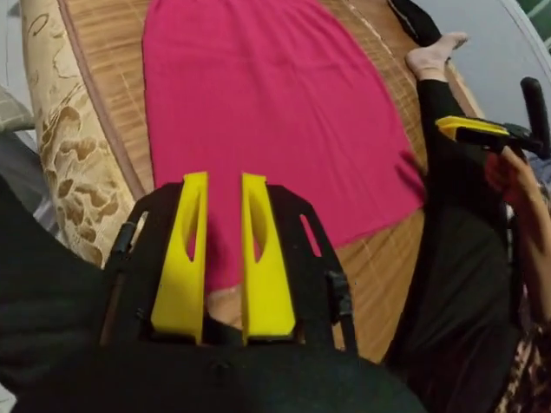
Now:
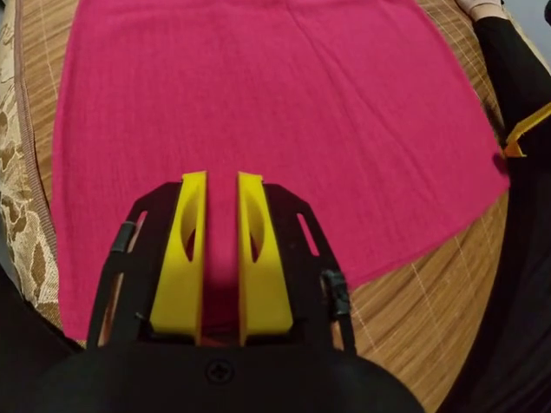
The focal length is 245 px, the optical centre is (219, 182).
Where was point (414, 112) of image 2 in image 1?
[363, 149]
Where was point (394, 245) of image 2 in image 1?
[351, 226]
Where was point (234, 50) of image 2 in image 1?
[264, 98]
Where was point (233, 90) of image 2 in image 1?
[266, 127]
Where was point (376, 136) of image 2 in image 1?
[341, 163]
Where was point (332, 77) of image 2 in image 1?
[319, 124]
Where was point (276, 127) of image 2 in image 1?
[290, 154]
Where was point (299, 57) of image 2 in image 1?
[301, 109]
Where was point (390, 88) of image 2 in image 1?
[350, 133]
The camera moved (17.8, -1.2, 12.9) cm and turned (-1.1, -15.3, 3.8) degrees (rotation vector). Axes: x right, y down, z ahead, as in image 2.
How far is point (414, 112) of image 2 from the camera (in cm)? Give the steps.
In image 1: (363, 149)
Lens distortion: too large to triangulate
Estimated depth ≈ 27.4 cm
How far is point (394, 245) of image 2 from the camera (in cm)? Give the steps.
In image 1: (351, 226)
Lens distortion: too large to triangulate
Estimated depth ≈ 22.6 cm
